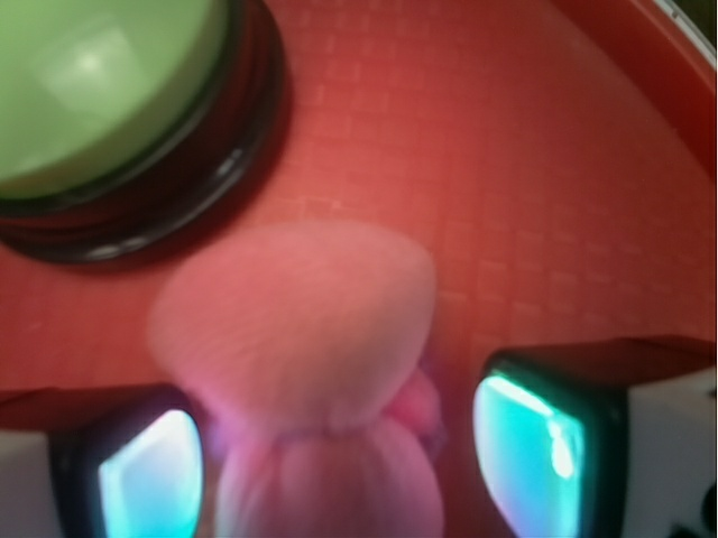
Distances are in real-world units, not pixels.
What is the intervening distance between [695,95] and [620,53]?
23mm

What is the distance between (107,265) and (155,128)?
0.040m

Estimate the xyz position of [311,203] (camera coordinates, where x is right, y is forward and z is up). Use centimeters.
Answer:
(-0.7, 8.8, 1.7)

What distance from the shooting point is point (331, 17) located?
0.099 metres

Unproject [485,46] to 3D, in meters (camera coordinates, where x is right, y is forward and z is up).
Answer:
(0.039, 0.096, 0.062)

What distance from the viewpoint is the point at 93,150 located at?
6.0 cm

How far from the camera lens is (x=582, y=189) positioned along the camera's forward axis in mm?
88

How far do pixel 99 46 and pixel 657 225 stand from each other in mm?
127

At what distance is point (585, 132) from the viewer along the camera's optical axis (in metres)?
0.091

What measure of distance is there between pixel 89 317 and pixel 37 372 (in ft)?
0.061

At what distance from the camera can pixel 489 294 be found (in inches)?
3.27

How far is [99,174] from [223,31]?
1.38 inches

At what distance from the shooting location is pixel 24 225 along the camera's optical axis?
0.071 m

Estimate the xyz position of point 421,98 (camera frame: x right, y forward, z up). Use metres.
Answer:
(0.021, 0.094, 0.045)

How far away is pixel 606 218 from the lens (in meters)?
0.086

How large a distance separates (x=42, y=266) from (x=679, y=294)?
155 millimetres

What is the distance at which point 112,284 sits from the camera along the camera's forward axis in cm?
8.6

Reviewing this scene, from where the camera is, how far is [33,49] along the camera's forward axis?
61 millimetres
